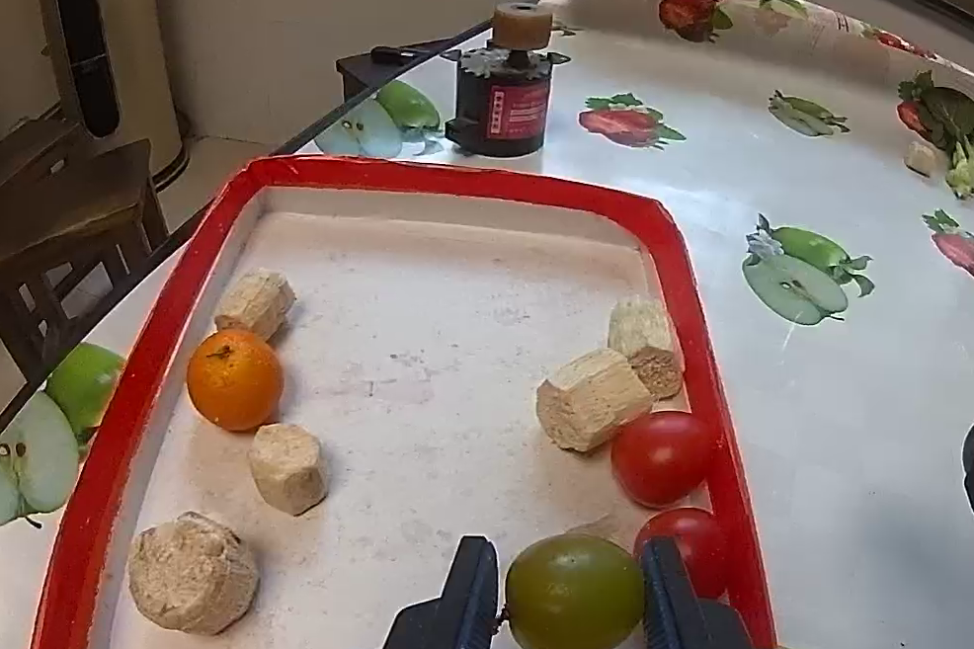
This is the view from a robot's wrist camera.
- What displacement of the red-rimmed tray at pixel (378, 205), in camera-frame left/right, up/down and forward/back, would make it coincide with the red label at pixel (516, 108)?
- 61 millimeters right / 76 millimeters up / 53 millimeters forward
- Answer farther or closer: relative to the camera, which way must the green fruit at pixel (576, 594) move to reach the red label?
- farther
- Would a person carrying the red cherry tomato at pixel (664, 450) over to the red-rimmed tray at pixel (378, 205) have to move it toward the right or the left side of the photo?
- left
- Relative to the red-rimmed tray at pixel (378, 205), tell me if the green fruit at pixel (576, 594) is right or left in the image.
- right
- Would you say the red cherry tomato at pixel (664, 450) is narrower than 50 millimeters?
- yes
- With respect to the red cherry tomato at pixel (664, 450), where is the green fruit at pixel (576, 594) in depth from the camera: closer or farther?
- closer
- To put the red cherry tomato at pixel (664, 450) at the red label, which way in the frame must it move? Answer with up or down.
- up
